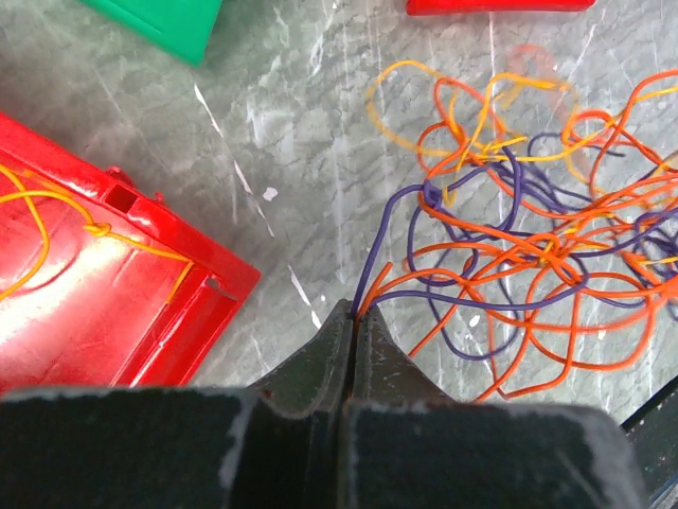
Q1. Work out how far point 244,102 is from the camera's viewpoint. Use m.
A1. Around 0.232 meters.

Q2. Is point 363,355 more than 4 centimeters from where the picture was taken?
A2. Yes.

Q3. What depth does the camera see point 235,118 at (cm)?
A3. Its depth is about 23.1 centimeters.

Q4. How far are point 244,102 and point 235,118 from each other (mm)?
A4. ~9 millimeters

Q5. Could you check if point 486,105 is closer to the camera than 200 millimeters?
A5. No.

